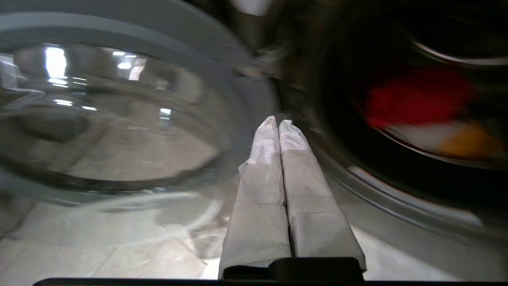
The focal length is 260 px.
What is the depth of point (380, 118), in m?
0.55
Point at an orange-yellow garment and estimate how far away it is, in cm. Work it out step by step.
Pixel: (471, 145)
Edges: (470, 122), (470, 159)
Size in the image = 159 − 122 = 37 px
True size ≈ 7.6 cm
Distance from the camera = focal length × true size ÷ size in the image = 260 × 7.6 ÷ 37 = 53.4 cm
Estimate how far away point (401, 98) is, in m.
0.52
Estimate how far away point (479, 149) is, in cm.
50.3
